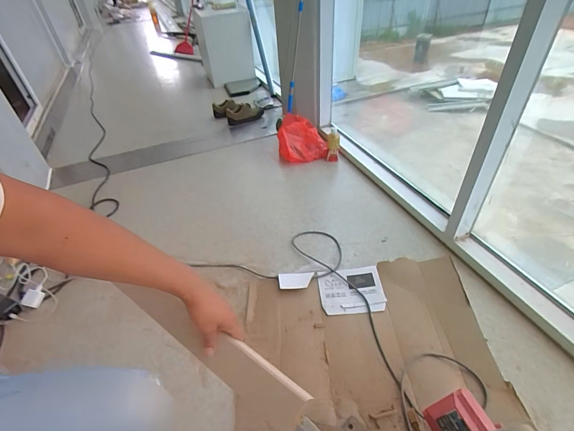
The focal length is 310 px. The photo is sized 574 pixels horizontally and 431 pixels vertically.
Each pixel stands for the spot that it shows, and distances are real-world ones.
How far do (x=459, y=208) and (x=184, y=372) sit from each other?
988 mm

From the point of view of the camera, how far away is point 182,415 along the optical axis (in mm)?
807

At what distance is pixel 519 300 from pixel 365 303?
45.2 centimetres

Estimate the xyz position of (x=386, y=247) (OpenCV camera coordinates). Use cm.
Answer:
(37.2, 12.0, 117.7)

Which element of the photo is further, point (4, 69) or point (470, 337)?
point (4, 69)

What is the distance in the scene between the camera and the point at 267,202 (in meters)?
1.460

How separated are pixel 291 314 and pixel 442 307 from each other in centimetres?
45.5

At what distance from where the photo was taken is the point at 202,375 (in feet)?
2.896

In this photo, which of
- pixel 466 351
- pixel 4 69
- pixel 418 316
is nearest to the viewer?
pixel 466 351

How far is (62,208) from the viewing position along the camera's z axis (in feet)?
1.222

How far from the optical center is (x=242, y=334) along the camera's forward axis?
0.552 metres

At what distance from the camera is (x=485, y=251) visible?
3.556 ft

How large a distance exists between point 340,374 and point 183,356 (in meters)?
0.457

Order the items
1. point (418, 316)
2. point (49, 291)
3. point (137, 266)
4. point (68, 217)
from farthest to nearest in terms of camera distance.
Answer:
point (49, 291) → point (418, 316) → point (137, 266) → point (68, 217)

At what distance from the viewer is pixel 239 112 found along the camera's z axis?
204.2cm

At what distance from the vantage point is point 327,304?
100.9 cm

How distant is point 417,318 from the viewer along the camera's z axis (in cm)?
94.2

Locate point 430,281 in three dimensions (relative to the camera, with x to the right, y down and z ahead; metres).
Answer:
(0.453, 0.207, 0.996)

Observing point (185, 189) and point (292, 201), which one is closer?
point (292, 201)

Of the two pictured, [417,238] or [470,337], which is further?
[417,238]

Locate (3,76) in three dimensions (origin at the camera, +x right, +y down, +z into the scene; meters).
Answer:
(-1.867, -0.916, 2.059)

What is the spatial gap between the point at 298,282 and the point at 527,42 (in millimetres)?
862

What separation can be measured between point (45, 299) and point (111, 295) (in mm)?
237
